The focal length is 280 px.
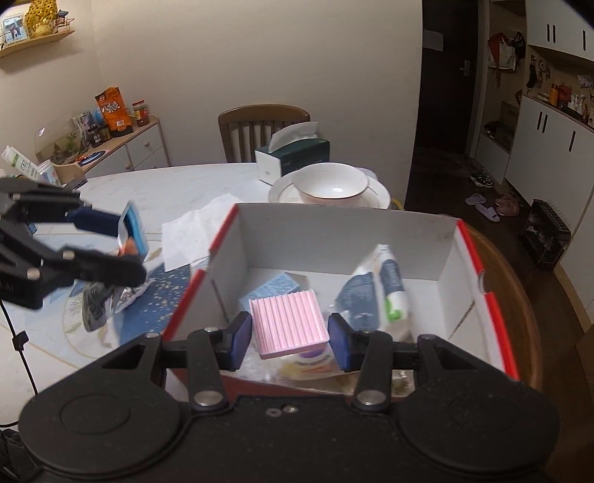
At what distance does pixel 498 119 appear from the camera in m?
1.84

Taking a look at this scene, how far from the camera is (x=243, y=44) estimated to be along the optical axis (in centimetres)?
95.9

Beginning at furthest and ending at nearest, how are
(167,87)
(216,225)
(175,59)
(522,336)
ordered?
1. (167,87)
2. (175,59)
3. (216,225)
4. (522,336)

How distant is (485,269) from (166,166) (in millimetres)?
1518

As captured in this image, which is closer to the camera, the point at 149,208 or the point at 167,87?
the point at 149,208

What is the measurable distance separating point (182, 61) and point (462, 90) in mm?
2632

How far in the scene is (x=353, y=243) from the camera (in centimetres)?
34.2

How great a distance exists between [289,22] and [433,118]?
213.2 cm

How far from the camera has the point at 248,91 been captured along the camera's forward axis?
3.677 ft

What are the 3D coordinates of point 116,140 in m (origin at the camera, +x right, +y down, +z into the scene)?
(-0.828, -0.537, 1.034)

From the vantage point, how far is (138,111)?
3.677 ft

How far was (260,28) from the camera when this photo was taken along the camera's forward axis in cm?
90.3

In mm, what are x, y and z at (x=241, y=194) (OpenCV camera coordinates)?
(-105, -125, 567)

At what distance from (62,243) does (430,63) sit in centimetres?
304.5

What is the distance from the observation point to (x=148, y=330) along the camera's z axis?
1.069 feet

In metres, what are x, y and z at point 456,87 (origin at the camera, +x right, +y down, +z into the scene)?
(1.686, -1.712, 2.075)

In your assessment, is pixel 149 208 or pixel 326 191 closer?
pixel 326 191

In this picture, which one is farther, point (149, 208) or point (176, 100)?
point (176, 100)

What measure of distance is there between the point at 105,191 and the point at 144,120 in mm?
736

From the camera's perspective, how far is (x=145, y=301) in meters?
0.36

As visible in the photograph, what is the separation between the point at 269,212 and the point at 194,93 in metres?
1.18

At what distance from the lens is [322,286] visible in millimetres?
364

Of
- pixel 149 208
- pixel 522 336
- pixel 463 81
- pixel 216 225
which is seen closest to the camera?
pixel 522 336
